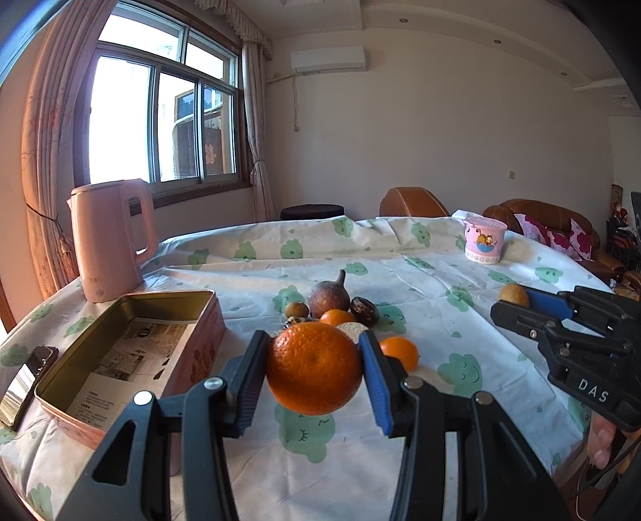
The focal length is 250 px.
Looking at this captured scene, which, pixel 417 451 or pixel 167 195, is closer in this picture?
pixel 417 451

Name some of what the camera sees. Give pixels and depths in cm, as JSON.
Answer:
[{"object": "pink kettle", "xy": [110, 241], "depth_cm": 32.3}, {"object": "brown fruit", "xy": [514, 295], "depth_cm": 12.4}, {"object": "pink cartoon cup", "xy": [485, 241], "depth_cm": 40.4}, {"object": "open pink tin", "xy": [132, 353], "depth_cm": 21.4}]

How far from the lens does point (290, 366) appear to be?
3.82 inches

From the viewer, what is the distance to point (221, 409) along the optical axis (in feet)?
0.219

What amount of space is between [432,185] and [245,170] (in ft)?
6.326

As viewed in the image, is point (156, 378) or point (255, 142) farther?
point (255, 142)

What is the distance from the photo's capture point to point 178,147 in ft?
4.627

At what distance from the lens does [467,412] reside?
61 mm

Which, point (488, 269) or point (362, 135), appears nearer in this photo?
point (488, 269)

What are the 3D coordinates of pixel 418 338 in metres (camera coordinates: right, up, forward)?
(0.111, -0.068, 0.239)

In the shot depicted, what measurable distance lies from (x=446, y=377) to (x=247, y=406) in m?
0.183

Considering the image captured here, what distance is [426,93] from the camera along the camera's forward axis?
184.8 centimetres

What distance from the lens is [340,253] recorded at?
475mm

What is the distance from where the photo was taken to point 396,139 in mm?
2136

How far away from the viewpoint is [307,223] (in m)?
0.509

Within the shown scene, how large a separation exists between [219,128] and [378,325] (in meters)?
2.339

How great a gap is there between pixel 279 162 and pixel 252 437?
8.830 feet

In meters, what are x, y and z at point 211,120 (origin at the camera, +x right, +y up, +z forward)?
(-0.902, 1.364, 1.720)
